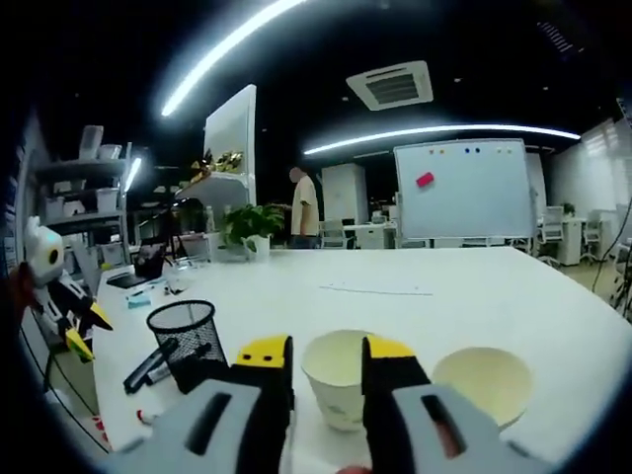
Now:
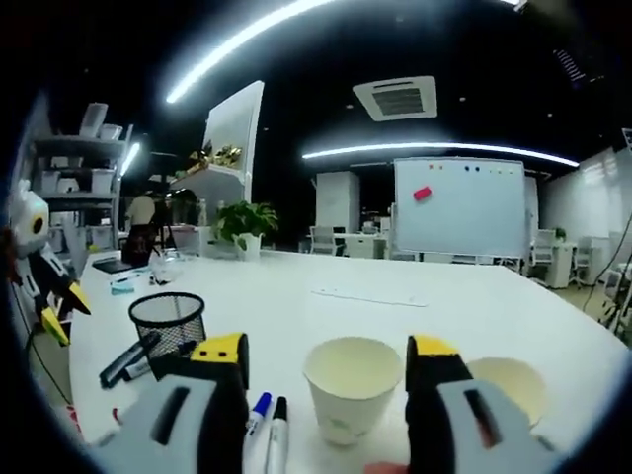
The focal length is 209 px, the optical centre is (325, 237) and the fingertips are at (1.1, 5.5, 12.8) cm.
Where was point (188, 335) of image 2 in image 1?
[203, 338]
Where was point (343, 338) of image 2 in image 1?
[334, 330]
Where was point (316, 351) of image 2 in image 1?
[311, 346]
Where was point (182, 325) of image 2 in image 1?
[196, 329]
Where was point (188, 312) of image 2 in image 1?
[200, 317]
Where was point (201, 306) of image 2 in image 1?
[212, 311]
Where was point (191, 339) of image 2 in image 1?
[206, 341]
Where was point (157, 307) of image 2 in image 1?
[173, 315]
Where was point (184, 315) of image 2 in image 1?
[197, 320]
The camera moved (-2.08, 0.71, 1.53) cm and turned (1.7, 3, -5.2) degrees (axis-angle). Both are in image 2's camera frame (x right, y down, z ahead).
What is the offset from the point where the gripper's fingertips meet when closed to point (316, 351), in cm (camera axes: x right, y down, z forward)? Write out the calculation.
Same point in image 1: (311, 346)
Lens distortion: too large to triangulate
Depth by eye ≈ 14.4 cm
Right of the camera ≈ -0.7 cm
Down from the camera ≈ 8.8 cm
Offset = (right, down, depth) − fingertips = (-0.7, 8.8, 14.4) − (1.1, 5.5, 12.8) = (-1.8, 3.3, 1.6) cm
Is that point where the fingertips would close? no
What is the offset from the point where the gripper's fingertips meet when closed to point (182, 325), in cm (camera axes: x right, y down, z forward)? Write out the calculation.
Same point in image 1: (196, 329)
Lens distortion: too large to triangulate
Depth by eye ≈ 13.6 cm
Right of the camera ≈ -12.3 cm
Down from the camera ≈ 7.5 cm
Offset = (right, down, depth) − fingertips = (-12.3, 7.5, 13.6) − (1.1, 5.5, 12.8) = (-13.4, 2.0, 0.8) cm
Is that point where the fingertips would close? no
